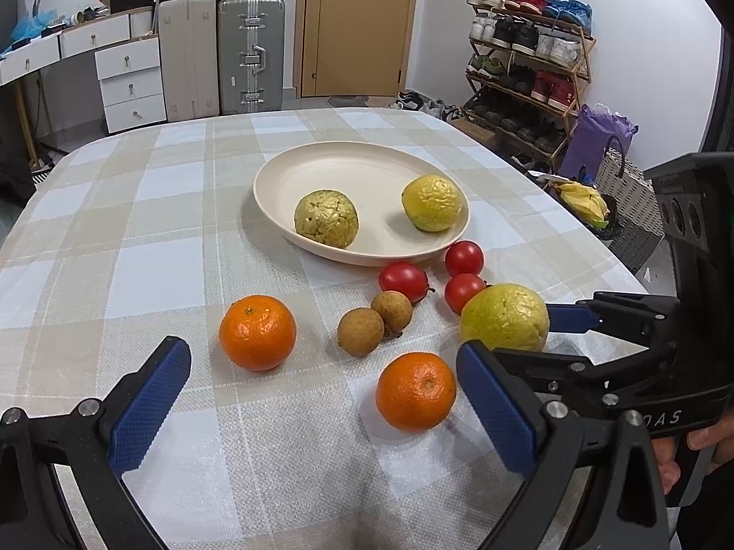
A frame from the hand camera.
In comparison to the plate seen at (x=370, y=173), how is the orange seen at (x=415, y=389) placed relative to the camera: closer or farther? Return JSON.
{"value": "closer"}
Is the small brown fruit seen at (x=361, y=328) narrower than 0.6 in or not? Return JSON.
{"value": false}
To place the orange seen at (x=415, y=389) at the plate seen at (x=370, y=173), would a person move it down or up in the picture? Return JSON.
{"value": "up"}
